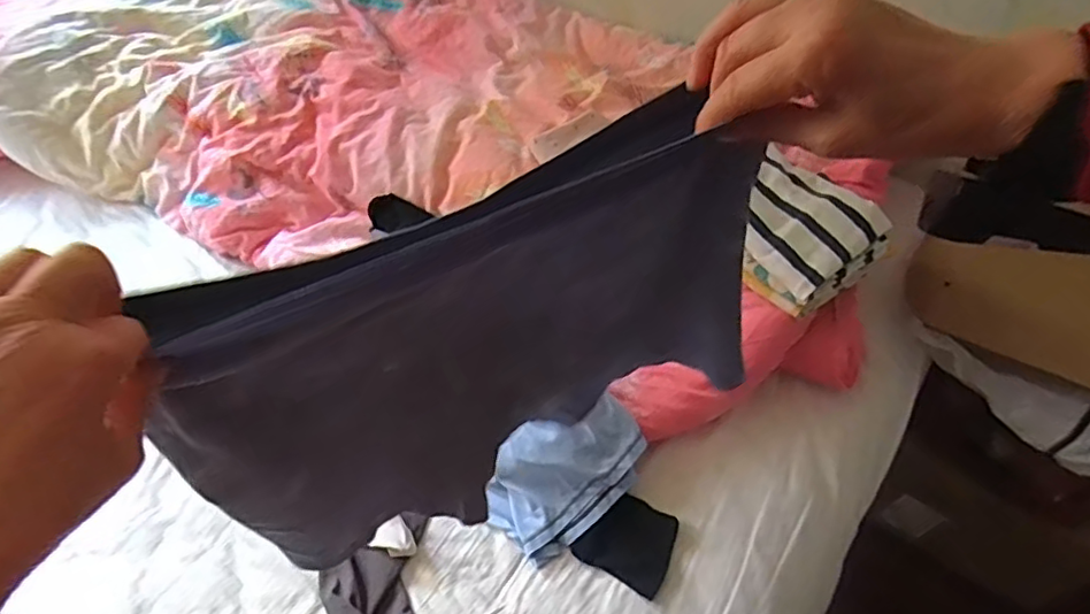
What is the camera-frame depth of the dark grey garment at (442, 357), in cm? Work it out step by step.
Edges: (149, 438), (746, 207)
Real size across the view ~ 39.2 cm
Size in pixels = sqrt((746 - 149)**2 + (438 - 207)**2) = 640 px
Focal length ~ 660 px
Distance = focal length * real size / size in pixels = 660 * 39.2 / 640 = 40.4 cm
